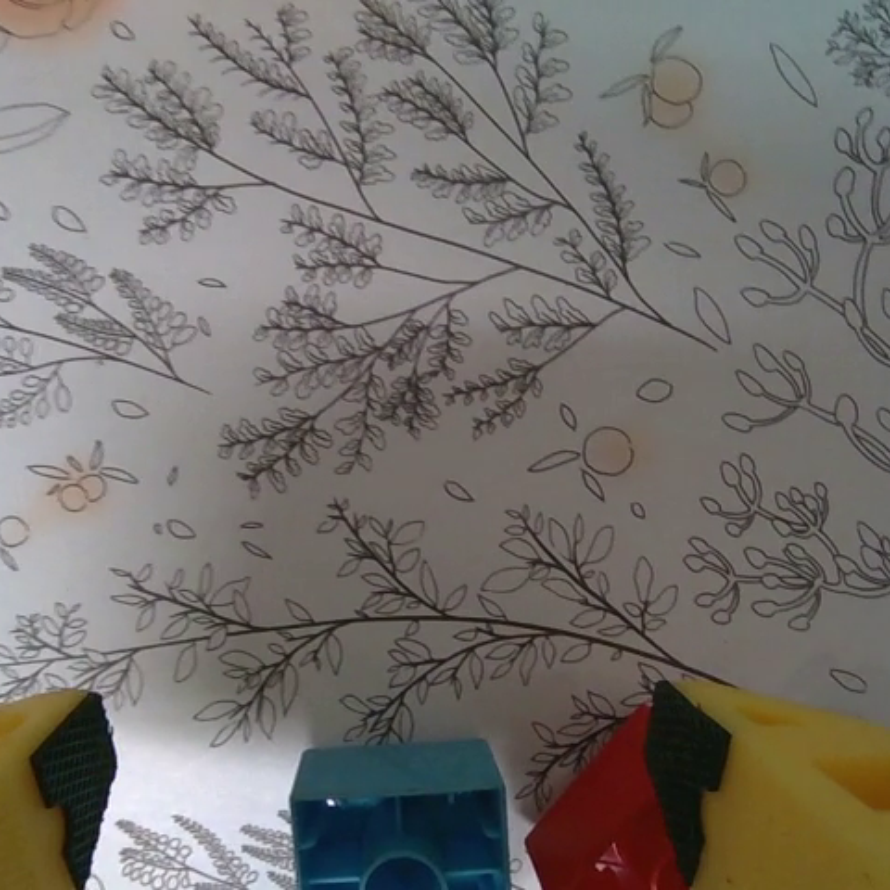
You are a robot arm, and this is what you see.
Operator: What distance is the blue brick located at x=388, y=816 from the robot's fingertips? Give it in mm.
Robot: 28 mm
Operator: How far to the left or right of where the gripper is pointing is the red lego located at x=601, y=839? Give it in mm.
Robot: 33 mm right
